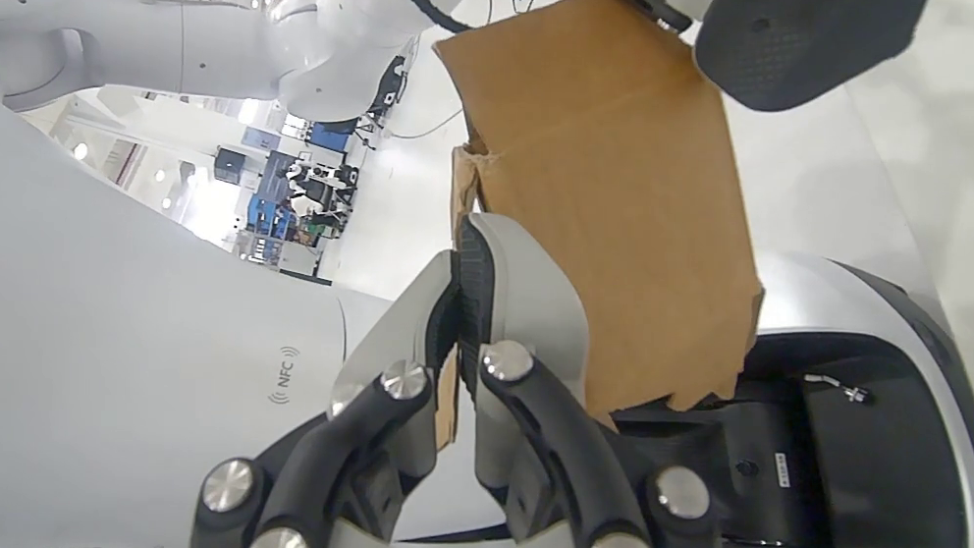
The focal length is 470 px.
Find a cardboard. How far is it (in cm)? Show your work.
Location: (599, 134)
Edges: (555, 4), (637, 403)
Size in pixels = sqrt((637 - 555)**2 + (403 - 4)**2) = 407 px
Actual size ~ 11.6 cm
Depth = focal length * actual size / size in pixels = 470 * 11.6 / 407 = 13.4 cm
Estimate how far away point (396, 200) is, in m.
3.872
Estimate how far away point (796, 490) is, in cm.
54.1
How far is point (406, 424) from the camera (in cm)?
8.1
